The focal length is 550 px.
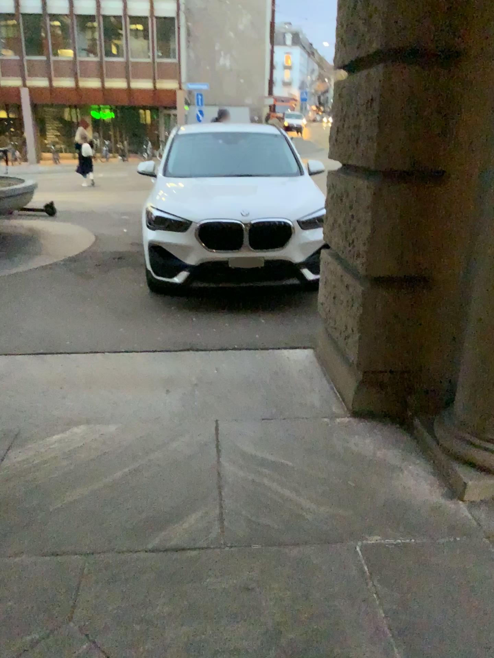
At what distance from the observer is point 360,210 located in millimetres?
2791

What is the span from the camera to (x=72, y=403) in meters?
3.09

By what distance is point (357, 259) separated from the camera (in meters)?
2.81

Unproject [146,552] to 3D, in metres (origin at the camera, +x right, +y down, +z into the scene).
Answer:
(-0.36, 0.83, 1.98)

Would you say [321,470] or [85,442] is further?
[85,442]

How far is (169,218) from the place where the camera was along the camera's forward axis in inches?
188

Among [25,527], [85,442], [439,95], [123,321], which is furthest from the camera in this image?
[123,321]

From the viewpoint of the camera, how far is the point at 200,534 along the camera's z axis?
2070 mm

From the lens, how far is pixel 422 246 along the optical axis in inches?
106

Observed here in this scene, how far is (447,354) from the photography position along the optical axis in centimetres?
285

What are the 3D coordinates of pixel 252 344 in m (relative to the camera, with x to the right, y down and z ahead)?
(0.05, 0.17, 4.05)

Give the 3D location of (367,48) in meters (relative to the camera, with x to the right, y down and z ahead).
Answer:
(0.57, -1.28, 2.57)

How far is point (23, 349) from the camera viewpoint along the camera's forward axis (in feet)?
12.8

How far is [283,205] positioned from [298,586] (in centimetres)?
349

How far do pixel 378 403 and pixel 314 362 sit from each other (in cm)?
80

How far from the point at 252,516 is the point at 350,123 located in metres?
2.02

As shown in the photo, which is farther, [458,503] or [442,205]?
[442,205]

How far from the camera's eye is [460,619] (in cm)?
174

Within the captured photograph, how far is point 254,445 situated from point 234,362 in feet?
3.57

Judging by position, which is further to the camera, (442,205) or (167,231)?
(167,231)

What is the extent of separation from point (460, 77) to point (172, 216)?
2.83 metres

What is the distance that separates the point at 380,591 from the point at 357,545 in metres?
0.22

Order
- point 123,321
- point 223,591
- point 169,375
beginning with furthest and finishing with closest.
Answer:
point 123,321
point 169,375
point 223,591
